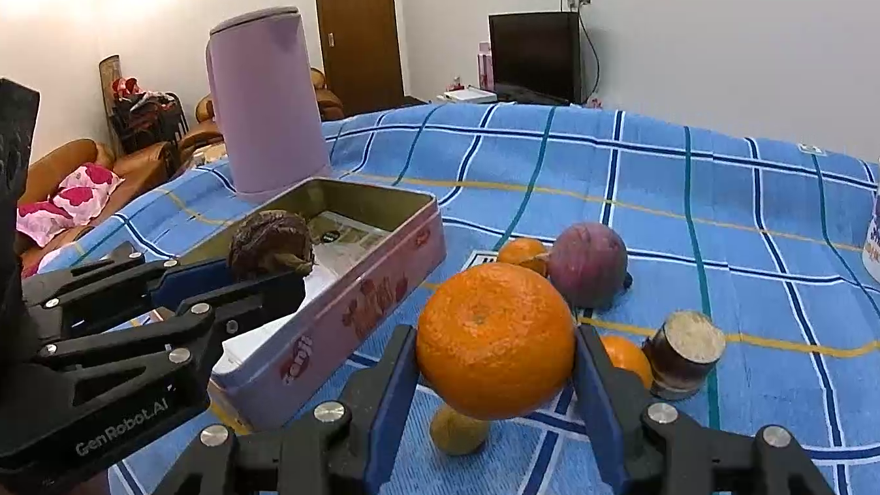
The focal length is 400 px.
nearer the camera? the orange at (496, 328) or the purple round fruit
the orange
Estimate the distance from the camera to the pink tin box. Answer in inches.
6.4 inches
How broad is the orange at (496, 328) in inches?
1.7 inches
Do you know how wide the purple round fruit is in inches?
1.8 inches
